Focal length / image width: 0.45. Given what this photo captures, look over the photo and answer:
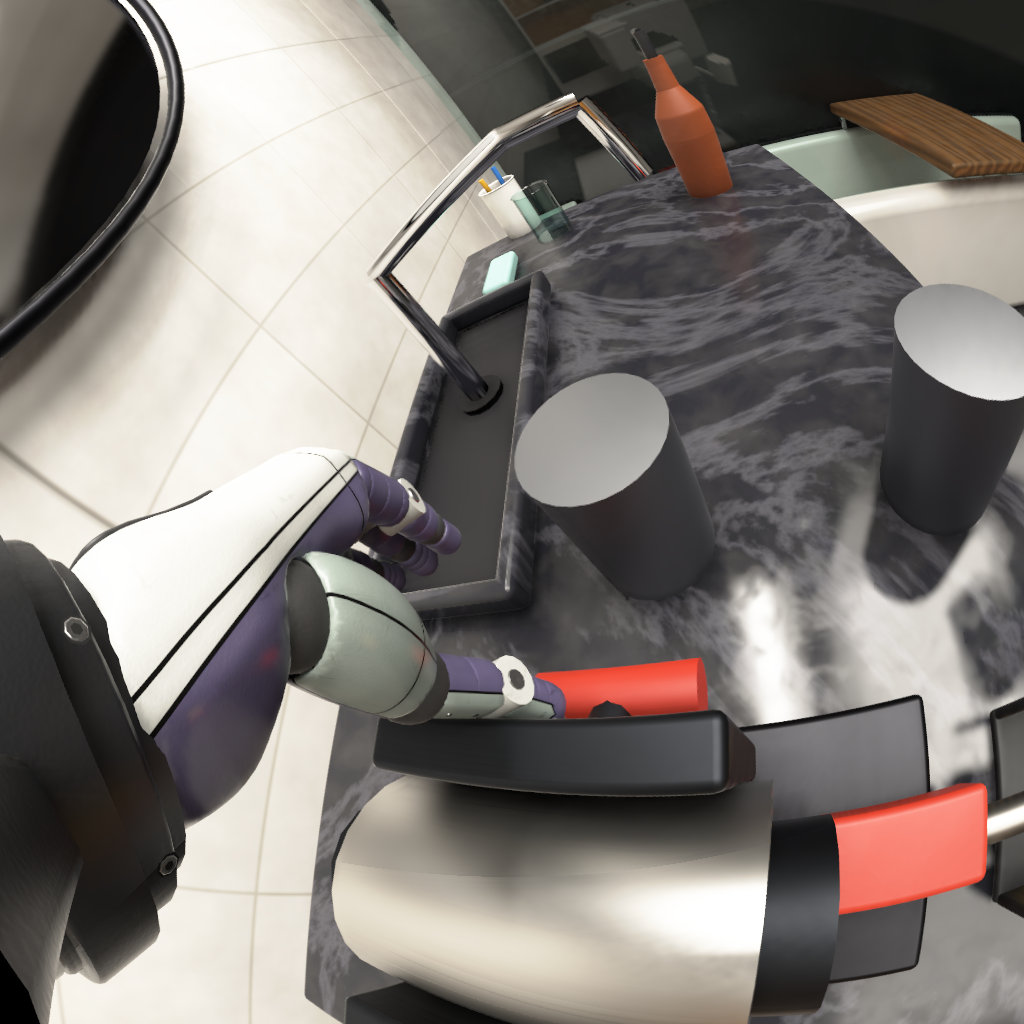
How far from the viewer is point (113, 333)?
332mm

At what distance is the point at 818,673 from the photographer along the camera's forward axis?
22.4cm

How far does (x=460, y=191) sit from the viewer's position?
0.328 meters

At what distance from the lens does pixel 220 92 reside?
433mm

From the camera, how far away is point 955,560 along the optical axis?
198 mm

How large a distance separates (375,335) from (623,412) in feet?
1.997

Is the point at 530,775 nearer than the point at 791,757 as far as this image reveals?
Yes

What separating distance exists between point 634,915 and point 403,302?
1.598ft

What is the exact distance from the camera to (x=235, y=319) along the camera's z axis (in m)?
0.477

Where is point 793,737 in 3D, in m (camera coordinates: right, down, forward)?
(0.150, 0.120, 0.196)

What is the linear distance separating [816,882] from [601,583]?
0.270m

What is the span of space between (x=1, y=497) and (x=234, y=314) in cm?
35.8

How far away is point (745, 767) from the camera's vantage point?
0.134 meters

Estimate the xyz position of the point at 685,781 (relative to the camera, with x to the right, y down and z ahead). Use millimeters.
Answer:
(42, 65, 93)

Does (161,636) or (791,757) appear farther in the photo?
(791,757)

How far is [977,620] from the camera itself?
0.571ft

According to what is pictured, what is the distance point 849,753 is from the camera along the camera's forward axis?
0.173 m

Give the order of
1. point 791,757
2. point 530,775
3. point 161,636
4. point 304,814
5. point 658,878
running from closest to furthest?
point 161,636, point 658,878, point 530,775, point 791,757, point 304,814

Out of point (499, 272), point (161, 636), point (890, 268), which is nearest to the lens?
point (161, 636)

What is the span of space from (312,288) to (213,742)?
71.5 centimetres

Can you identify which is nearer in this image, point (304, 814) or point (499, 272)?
point (304, 814)

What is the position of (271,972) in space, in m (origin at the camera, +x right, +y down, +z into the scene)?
(-0.268, 0.514, 0.282)
